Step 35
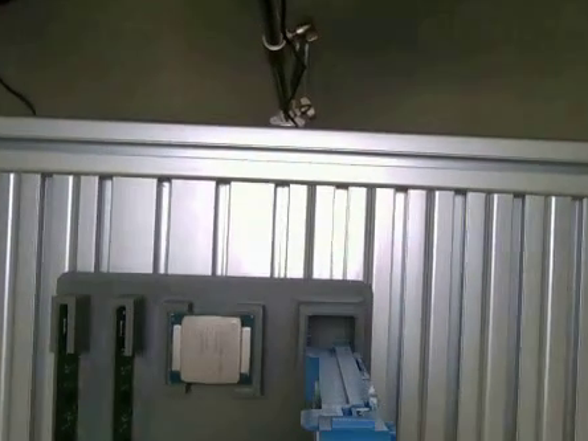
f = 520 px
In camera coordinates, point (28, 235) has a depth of 0.352 m.
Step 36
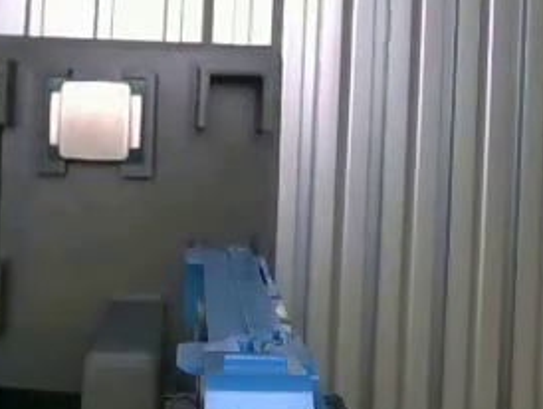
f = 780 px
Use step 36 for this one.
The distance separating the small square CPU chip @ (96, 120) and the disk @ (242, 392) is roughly 0.318 m.
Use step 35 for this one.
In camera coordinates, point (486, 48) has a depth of 1.206 m.
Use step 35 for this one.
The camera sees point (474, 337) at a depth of 0.341 m.
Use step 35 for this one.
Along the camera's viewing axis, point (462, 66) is 1.201 m out.
